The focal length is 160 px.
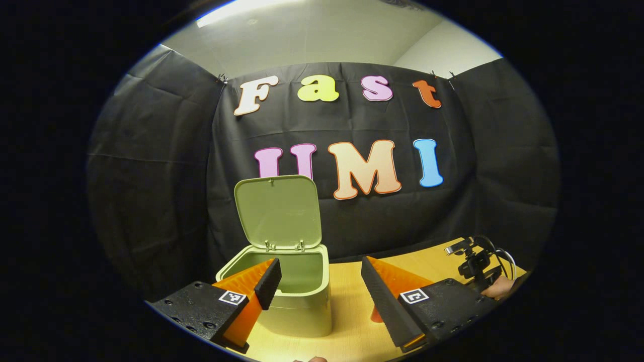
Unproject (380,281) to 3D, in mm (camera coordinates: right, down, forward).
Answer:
(41, 78, 85)

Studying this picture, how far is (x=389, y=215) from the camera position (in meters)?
0.695

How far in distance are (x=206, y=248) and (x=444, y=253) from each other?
118.5 cm

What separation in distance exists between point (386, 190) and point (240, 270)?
26.06 inches

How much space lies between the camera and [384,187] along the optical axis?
0.688 m

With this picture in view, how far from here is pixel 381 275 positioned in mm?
94

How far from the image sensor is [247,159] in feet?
2.335

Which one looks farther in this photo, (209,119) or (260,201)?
(209,119)

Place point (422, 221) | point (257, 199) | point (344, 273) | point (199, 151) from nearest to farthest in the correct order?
point (257, 199) < point (344, 273) < point (199, 151) < point (422, 221)

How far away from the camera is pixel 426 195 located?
2.193 ft

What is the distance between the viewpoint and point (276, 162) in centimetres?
69.9

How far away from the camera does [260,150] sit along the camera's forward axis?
705 millimetres

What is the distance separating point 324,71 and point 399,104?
473mm

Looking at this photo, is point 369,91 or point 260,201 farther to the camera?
point 369,91

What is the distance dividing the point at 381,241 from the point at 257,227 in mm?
634

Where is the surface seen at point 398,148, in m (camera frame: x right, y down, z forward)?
(0.369, -0.188, 0.684)

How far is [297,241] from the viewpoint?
0.335 meters
